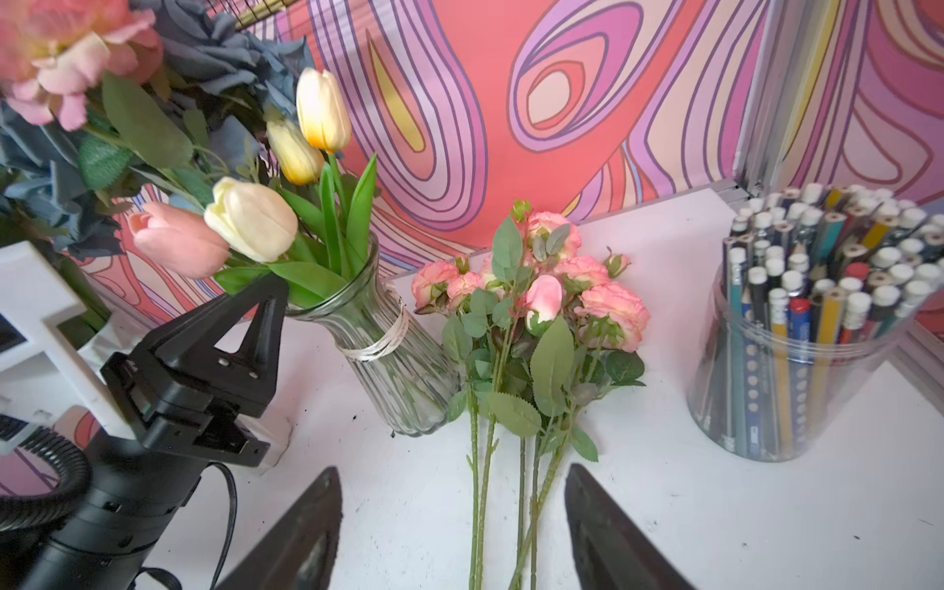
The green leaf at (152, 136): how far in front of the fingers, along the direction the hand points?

13.5 centimetres

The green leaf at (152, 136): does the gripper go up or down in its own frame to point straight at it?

up

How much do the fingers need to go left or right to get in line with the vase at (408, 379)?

left: 5.1 centimetres

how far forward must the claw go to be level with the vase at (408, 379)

20.4 centimetres

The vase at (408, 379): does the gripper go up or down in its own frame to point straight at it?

down

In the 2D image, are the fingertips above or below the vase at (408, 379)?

below

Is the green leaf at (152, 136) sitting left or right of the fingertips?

left

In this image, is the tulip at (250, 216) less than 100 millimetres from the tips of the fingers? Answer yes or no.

no

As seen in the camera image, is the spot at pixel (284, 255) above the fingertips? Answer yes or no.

yes

